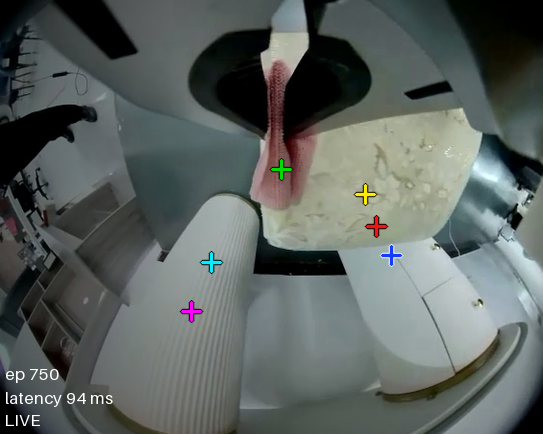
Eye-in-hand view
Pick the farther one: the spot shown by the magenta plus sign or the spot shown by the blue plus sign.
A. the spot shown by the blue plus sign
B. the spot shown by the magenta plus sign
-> A
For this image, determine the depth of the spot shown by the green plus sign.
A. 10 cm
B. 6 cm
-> A
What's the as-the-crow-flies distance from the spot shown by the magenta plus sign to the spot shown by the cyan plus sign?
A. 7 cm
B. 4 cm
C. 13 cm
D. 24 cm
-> C
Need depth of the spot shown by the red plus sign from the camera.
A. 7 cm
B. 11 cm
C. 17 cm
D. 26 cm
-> C
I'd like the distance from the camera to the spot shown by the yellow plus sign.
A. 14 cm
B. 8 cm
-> A
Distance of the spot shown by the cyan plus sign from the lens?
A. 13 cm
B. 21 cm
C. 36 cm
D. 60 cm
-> C
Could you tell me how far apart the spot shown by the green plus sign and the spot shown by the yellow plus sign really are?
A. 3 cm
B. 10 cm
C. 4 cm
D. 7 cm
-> B
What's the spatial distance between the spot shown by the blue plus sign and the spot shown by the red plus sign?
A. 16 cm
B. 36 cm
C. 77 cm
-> B
